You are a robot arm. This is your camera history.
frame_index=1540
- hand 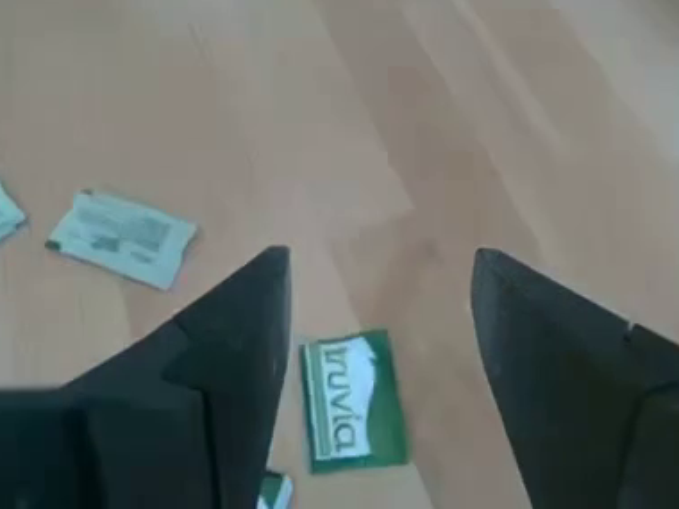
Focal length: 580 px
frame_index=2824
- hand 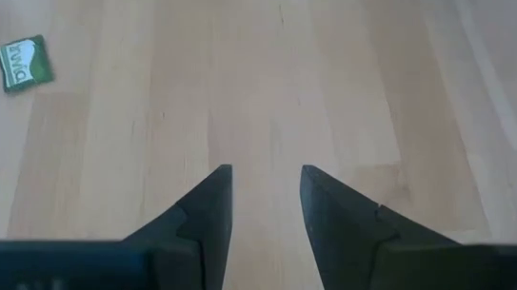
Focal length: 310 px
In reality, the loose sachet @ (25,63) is 3.8 cm wide.
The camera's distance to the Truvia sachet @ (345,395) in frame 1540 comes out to 23.4 cm.
